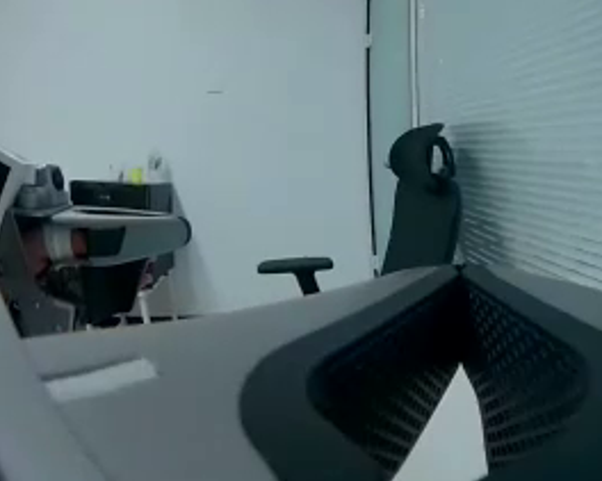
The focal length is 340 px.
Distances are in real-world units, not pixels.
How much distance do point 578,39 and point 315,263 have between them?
3.431 ft

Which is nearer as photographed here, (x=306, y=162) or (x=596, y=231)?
(x=596, y=231)

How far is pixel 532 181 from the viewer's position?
580 millimetres

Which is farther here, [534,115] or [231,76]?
[231,76]

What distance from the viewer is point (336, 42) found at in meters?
1.928

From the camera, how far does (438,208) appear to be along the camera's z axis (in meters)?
0.781

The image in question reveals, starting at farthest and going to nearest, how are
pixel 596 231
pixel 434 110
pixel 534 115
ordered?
pixel 434 110 > pixel 534 115 > pixel 596 231

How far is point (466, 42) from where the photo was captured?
2.375 feet

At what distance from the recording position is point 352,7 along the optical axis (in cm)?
186.2

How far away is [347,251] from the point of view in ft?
7.500

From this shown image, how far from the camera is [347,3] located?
6.093ft

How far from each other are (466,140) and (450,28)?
1.145 ft

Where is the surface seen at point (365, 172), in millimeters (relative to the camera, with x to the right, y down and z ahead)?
(384, -410, 2144)

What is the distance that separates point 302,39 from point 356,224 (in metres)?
1.193

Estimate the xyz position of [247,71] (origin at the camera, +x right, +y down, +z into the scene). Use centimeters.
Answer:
(-37.3, -94.5, 199.5)

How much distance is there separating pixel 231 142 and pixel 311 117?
1.604 ft

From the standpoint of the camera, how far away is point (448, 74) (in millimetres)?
864

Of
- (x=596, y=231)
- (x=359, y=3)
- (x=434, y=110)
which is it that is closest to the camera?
(x=596, y=231)

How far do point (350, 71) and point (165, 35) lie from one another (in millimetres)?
1152

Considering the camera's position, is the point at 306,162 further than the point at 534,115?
Yes

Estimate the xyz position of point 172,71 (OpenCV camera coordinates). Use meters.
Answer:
(-0.822, -0.902, 2.005)

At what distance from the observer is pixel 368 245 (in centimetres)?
227.3

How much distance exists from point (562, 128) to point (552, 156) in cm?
6.1
